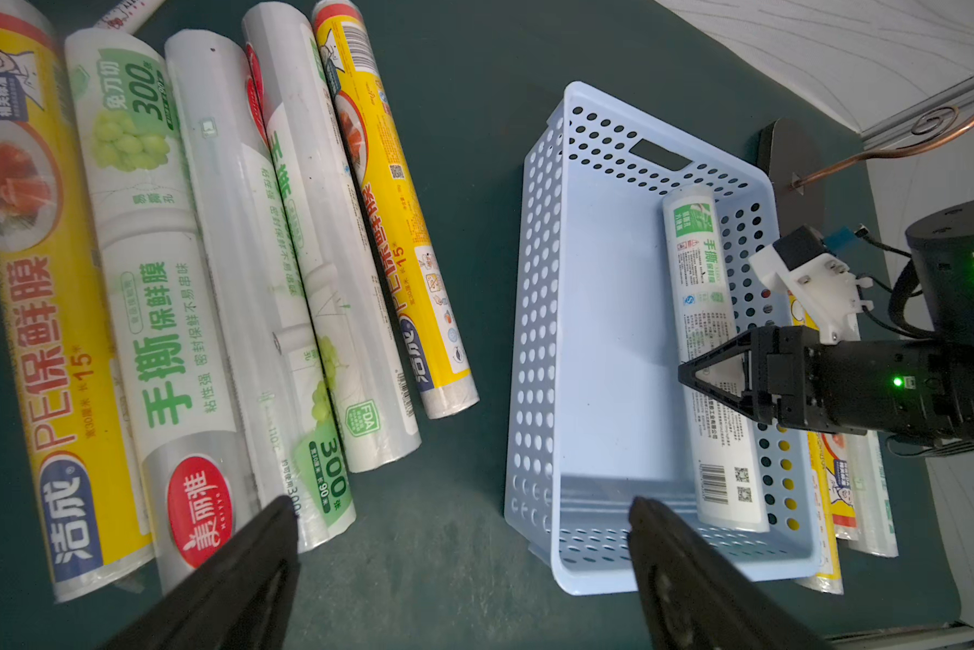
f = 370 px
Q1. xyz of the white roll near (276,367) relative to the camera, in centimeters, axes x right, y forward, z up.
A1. -10.9, 20.6, -2.7

